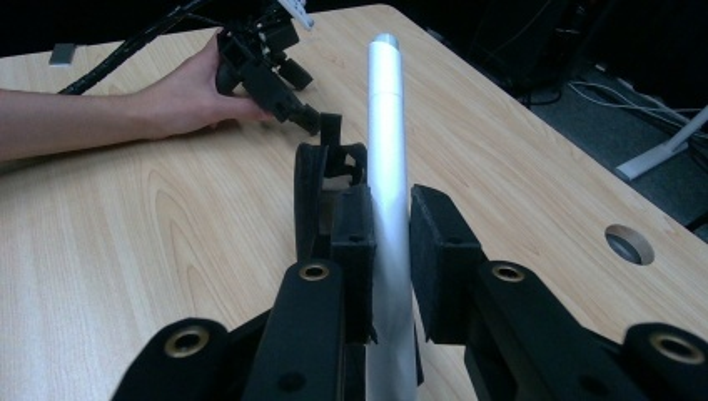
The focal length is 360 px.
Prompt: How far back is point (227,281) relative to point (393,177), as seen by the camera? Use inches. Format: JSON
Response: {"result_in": 6.8}

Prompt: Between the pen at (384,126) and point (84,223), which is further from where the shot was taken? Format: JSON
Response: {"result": "point (84,223)"}

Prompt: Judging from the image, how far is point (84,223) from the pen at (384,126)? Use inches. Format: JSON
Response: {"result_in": 11.9}

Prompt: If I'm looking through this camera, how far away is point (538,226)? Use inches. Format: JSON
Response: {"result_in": 14.8}

